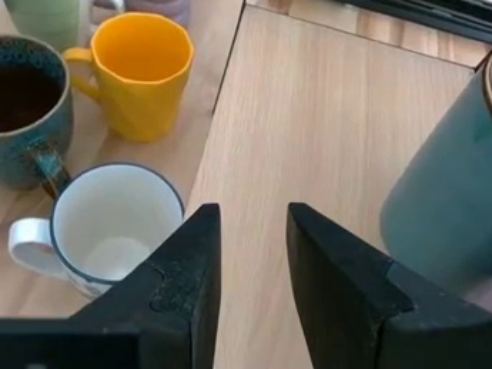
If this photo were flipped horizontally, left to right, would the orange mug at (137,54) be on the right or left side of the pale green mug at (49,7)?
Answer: left
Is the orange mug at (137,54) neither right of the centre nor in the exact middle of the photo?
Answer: yes
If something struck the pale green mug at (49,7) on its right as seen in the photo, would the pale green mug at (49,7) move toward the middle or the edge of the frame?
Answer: the edge
